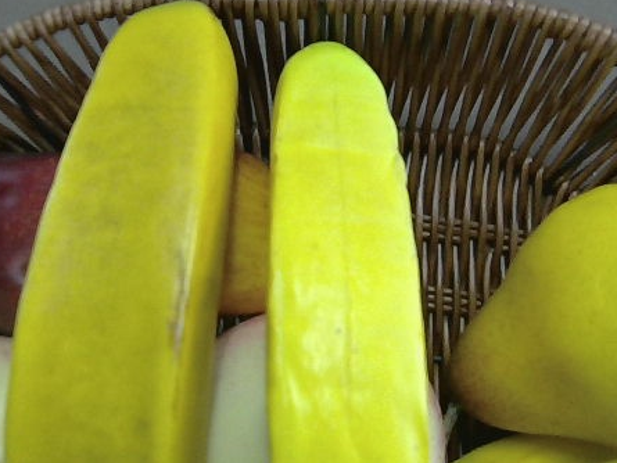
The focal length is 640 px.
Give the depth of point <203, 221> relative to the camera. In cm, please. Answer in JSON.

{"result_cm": 14.0}

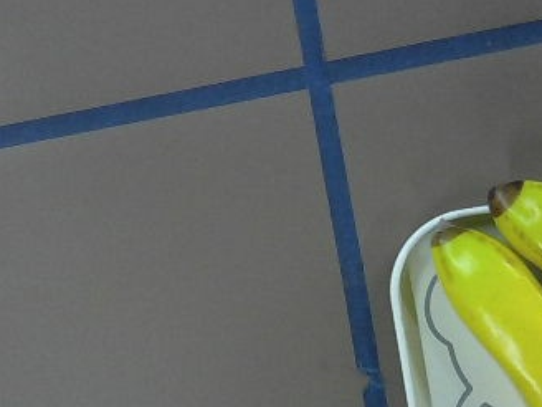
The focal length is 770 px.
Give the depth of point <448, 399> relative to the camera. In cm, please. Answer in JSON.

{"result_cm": 33.7}

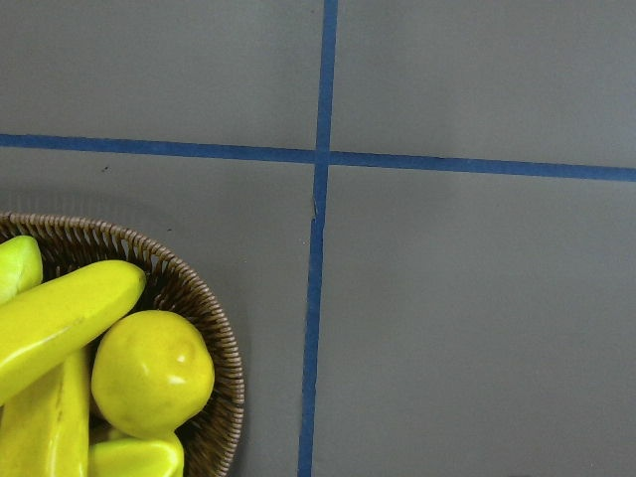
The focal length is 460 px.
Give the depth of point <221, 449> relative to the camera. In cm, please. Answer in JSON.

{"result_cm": 30.1}

